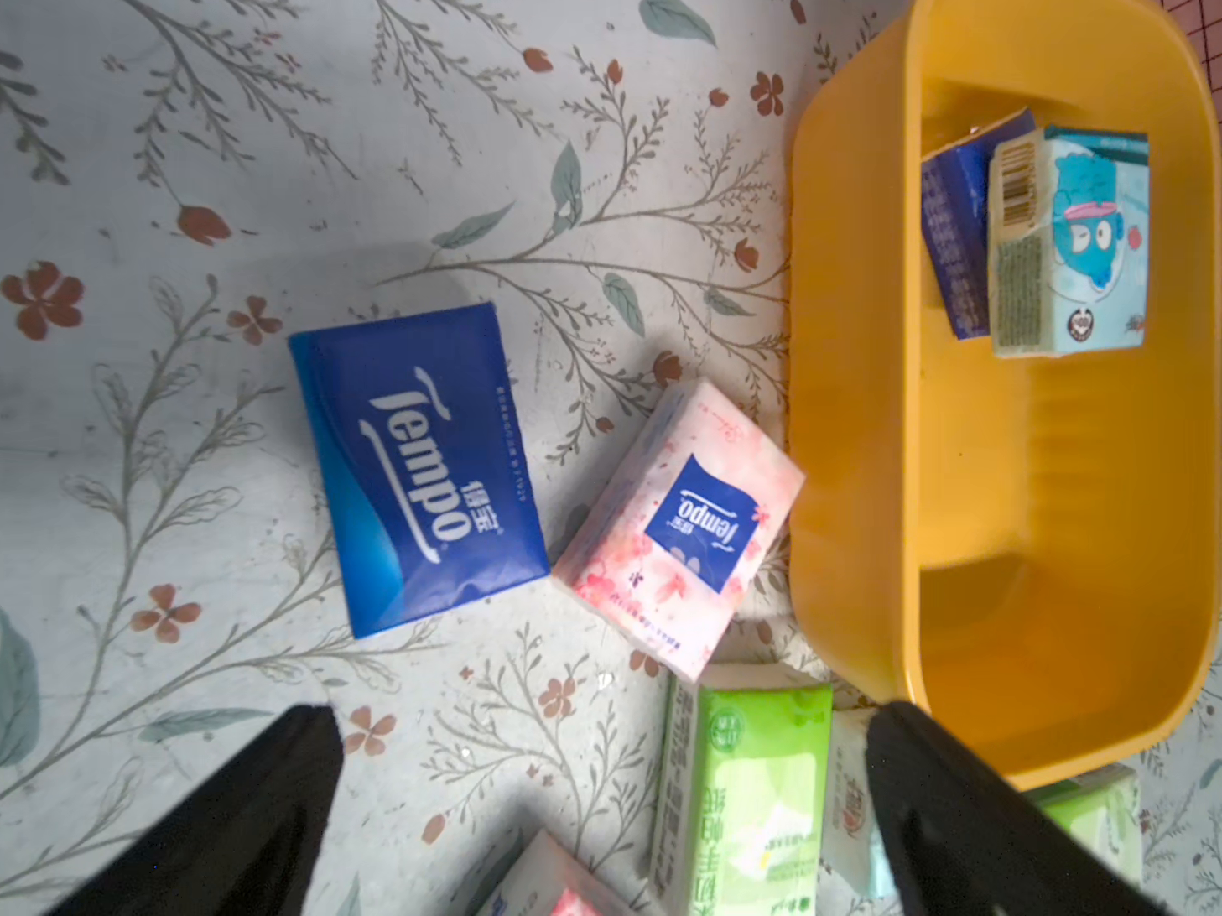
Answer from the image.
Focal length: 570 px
Compute the real length of the dark blue Tempo packet seen at (407, 386).
7.1 centimeters
What's the z-distance of the dark blue Tempo packet seen at (407, 386) from the camera?
14.3 centimeters
Is the dark blue Tempo packet seen at (407, 386) small enough across to fit a 2.2 centimeters opening?
no
Find the true width of the pink packet seen at (658, 564).
5.3 centimeters
Tell me the distance from the viewpoint to the pink packet seen at (658, 564).
16.7 centimeters
